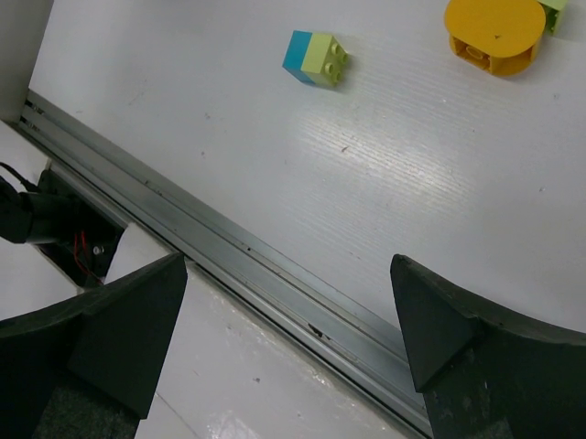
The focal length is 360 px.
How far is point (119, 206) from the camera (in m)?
0.452
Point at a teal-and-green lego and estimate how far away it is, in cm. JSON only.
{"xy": [316, 58], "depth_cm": 28.8}
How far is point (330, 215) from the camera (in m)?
0.309
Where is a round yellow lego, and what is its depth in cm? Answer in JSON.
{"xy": [495, 34], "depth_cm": 22.7}
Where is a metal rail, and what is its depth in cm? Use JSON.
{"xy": [352, 340], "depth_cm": 29.6}
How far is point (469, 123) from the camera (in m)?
0.260
